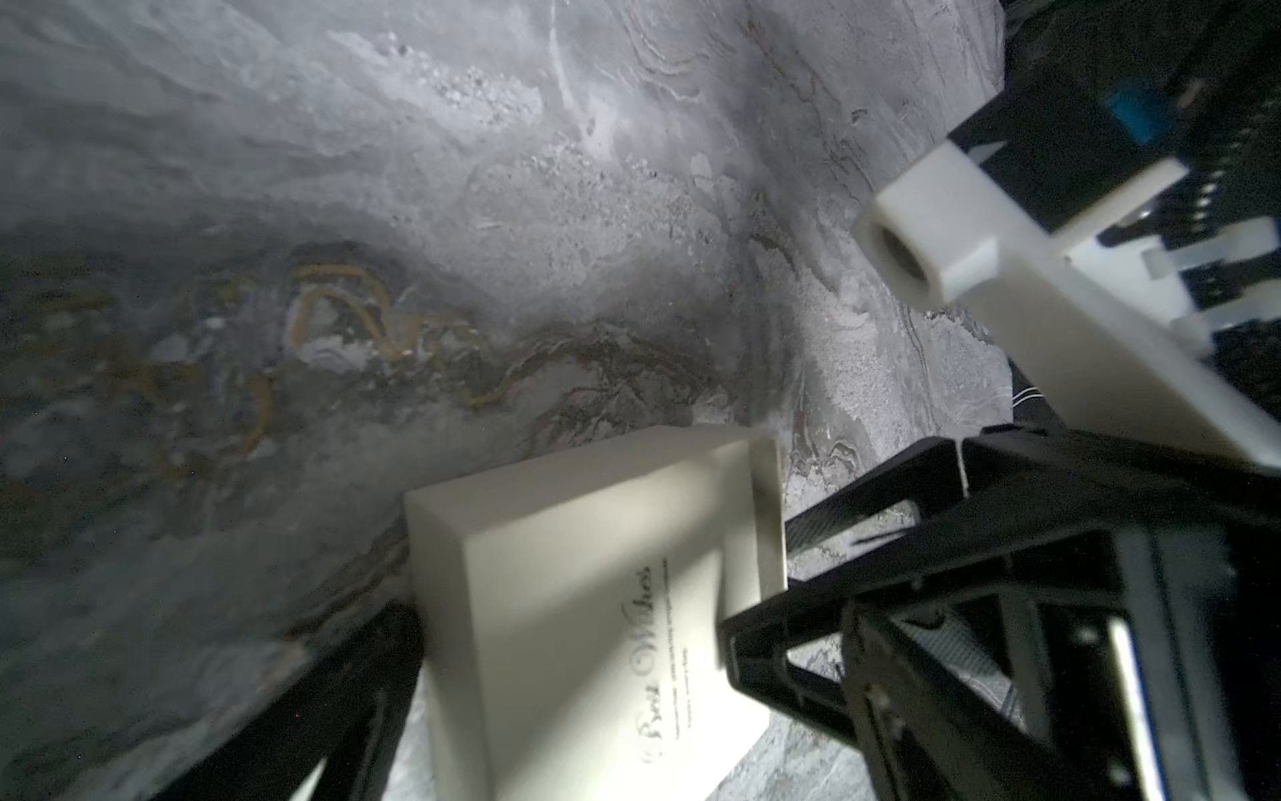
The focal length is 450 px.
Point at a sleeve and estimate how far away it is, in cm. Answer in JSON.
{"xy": [576, 589], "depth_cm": 8.9}
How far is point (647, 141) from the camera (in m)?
0.14
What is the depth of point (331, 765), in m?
0.08
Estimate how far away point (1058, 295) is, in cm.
10.7
